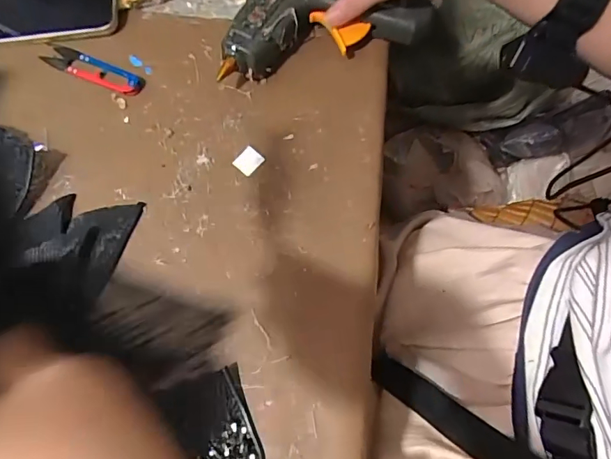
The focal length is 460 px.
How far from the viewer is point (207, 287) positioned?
0.37 m

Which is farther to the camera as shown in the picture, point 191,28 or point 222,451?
point 191,28

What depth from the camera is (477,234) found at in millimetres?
485

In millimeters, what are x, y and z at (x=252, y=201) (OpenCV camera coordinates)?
(-46, -24, 396)

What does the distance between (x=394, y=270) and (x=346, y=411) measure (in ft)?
0.72

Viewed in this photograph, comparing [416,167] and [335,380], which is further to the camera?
[416,167]

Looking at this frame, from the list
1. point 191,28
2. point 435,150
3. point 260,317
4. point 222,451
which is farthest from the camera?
point 435,150

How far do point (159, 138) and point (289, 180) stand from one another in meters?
0.13

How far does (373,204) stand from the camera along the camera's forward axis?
38.6 centimetres

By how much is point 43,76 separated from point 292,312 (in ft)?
1.15

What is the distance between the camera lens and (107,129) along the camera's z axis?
1.410 ft

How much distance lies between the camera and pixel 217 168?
16.08 inches

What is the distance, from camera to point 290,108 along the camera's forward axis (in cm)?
42.6

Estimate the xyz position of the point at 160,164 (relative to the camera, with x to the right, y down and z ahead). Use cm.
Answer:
(-13.1, -5.9, 41.4)

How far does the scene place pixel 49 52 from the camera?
0.47 metres

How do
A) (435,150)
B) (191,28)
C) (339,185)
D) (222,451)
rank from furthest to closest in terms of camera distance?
(435,150)
(191,28)
(339,185)
(222,451)

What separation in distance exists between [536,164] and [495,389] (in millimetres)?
801

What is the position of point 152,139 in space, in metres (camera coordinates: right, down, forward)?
(-0.142, -0.084, 0.425)

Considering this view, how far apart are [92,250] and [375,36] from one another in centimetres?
33.2

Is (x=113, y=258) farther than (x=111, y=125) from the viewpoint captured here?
No

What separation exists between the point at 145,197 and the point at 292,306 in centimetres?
16.4

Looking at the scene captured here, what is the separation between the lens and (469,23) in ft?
3.26

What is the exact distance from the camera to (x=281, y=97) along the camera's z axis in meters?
0.43
